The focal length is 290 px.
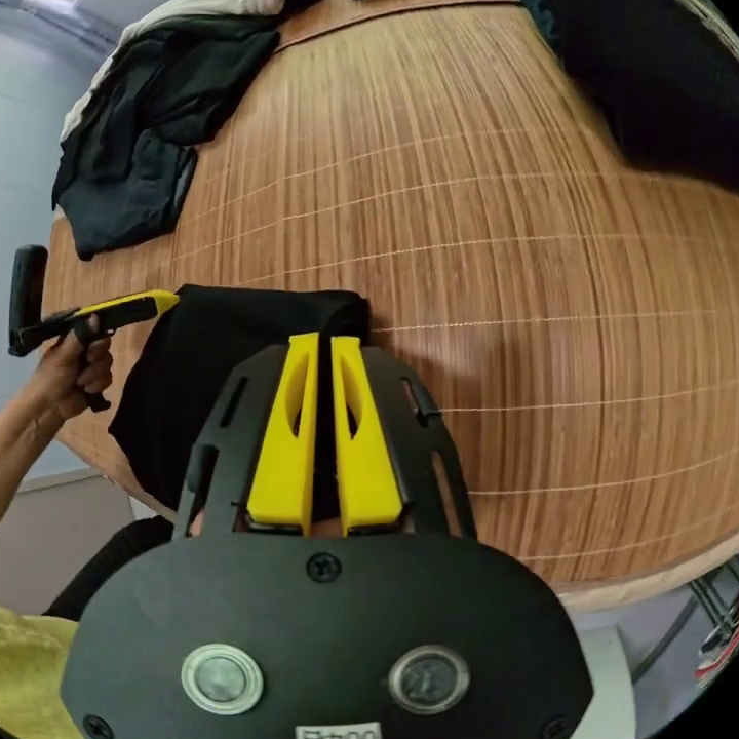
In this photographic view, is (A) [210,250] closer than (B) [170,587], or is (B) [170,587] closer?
(B) [170,587]

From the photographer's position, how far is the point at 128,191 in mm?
329

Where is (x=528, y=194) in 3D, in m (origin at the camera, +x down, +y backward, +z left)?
(-0.145, -0.200, -0.141)

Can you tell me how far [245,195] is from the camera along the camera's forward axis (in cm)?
28.9

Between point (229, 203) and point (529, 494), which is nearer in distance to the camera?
point (529, 494)

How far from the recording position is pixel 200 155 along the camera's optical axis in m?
0.315

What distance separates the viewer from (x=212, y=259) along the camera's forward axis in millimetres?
305

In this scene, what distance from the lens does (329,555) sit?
0.161 feet

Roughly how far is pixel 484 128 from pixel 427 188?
0.301 feet

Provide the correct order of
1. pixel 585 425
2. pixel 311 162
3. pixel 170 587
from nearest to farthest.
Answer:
pixel 170 587 < pixel 585 425 < pixel 311 162

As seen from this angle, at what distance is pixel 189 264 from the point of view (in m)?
0.318

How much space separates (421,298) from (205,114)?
1.402 ft

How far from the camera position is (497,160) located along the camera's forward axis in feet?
0.675

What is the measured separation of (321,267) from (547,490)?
28.0 cm

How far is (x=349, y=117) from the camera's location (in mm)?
245

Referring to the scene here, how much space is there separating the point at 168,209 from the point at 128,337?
220 millimetres

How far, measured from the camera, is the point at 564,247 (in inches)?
7.66

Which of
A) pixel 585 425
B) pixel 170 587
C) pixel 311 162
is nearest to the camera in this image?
pixel 170 587

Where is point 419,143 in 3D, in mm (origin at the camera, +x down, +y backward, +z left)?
(-217, -226, -55)

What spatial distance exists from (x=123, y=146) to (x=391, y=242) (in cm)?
58.8

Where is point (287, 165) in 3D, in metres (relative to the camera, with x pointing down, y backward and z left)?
(-0.233, -0.269, 0.088)

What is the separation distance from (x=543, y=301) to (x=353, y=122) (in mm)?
267

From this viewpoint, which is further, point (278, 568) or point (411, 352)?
point (411, 352)
